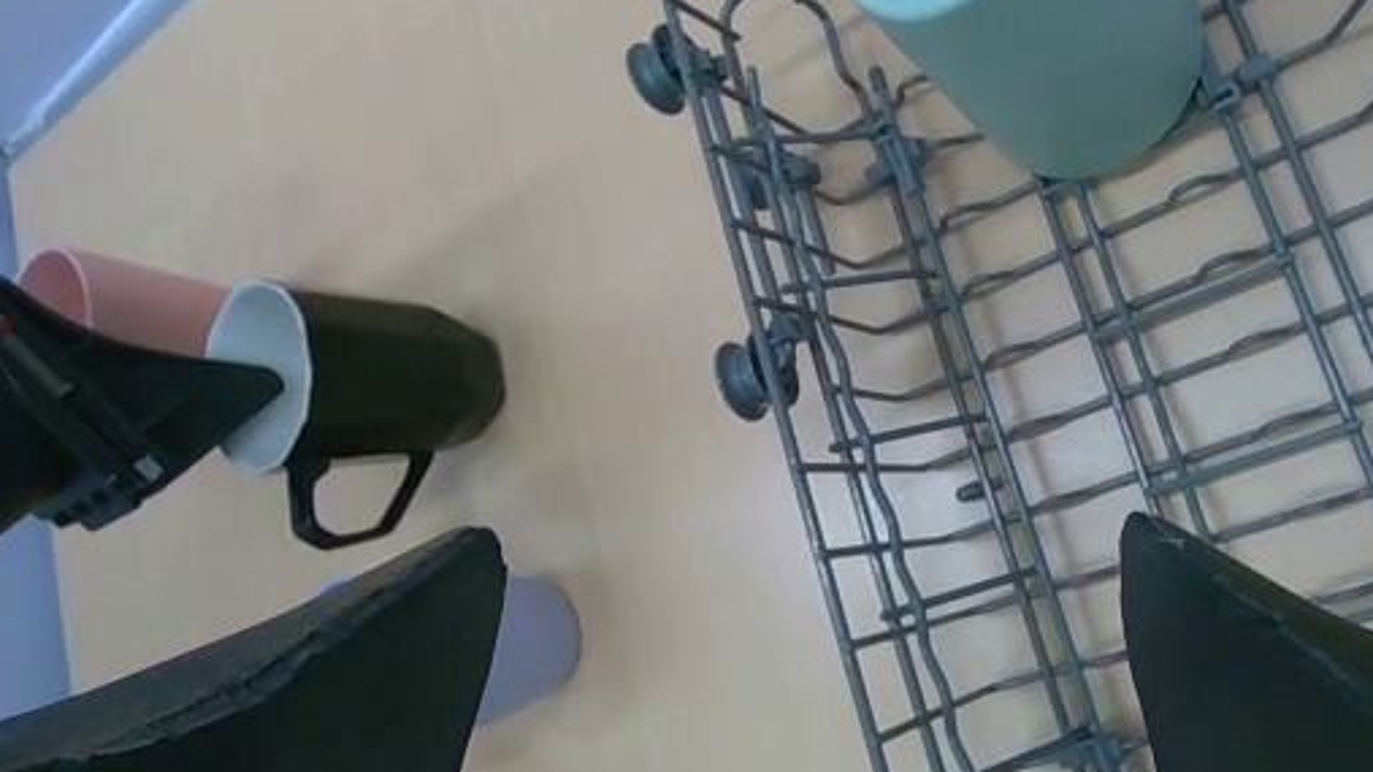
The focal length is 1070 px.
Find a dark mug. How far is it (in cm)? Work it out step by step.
Pixel: (385, 375)
Endpoints: (233, 291), (426, 469)
Size in pixels = √((426 - 233)² + (469 - 291)²) = 263 px
Actual size ≈ 11.5 cm
Depth = focal length × actual size / size in pixels = 1070 × 11.5 / 263 = 46.8 cm
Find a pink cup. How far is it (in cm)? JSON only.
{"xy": [120, 299], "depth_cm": 51.3}
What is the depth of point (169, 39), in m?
0.704
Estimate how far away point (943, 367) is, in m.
0.416
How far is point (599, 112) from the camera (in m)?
0.513
